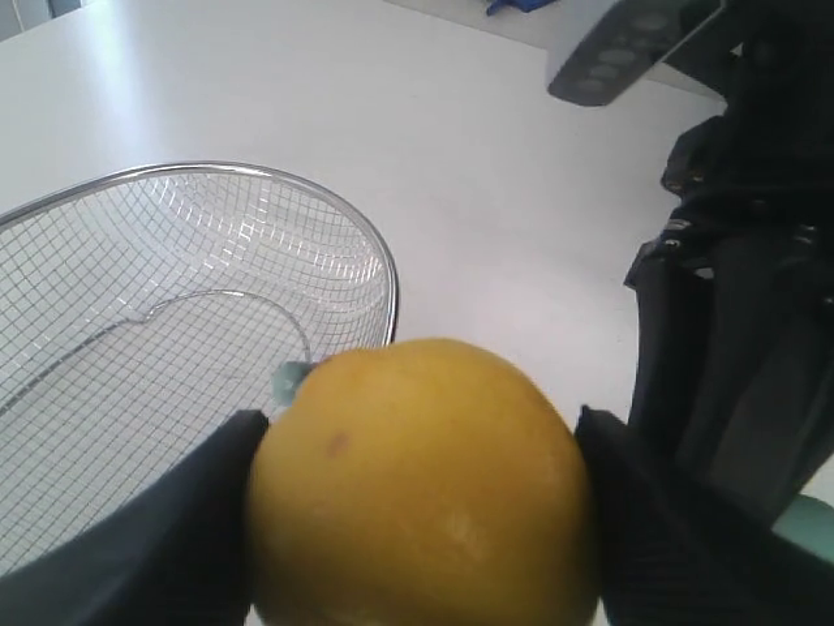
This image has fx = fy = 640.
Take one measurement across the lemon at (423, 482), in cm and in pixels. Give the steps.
Physical size ≈ 5.0 cm
Edge pixels: (250, 482), (585, 482)
Size in pixels = 585 − 250 = 335 px
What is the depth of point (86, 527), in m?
0.275
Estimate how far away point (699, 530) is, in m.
0.078
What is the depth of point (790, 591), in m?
0.064
